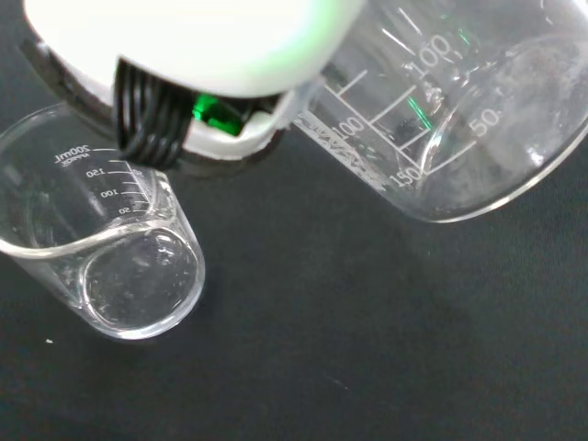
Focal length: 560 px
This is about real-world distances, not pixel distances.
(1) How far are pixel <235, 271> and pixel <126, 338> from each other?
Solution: 61 millimeters
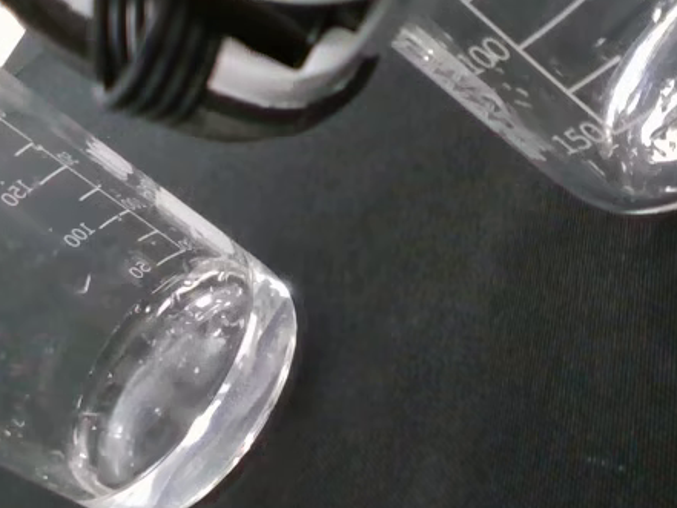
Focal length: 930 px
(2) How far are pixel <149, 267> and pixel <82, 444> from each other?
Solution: 37 millimeters
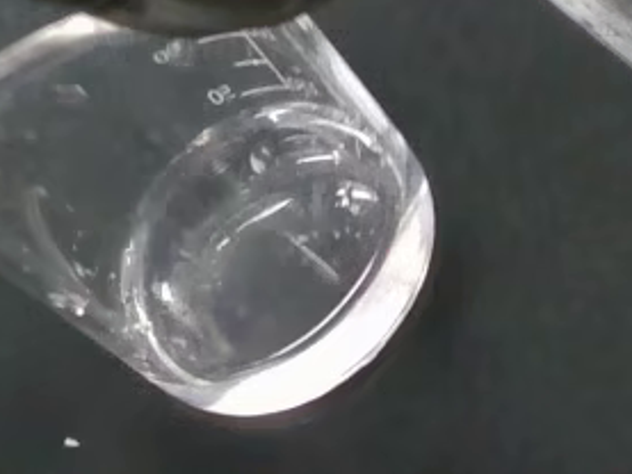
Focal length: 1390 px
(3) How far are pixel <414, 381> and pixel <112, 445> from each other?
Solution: 61 millimeters
